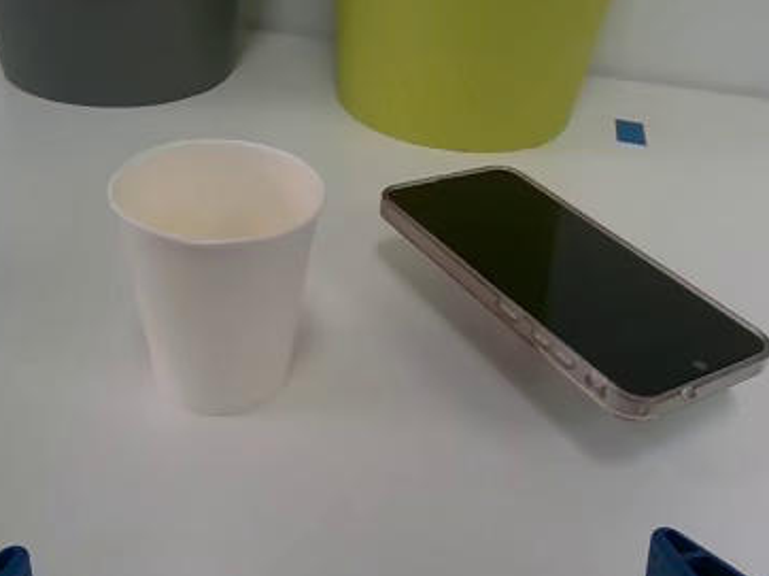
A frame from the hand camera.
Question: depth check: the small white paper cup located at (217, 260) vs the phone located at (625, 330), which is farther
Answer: The phone

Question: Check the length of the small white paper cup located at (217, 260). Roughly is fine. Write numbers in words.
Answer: Ten centimetres

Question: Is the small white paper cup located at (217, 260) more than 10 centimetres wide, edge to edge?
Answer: Nope

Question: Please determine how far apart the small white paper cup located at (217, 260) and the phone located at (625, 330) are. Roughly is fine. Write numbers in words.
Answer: Fifteen centimetres

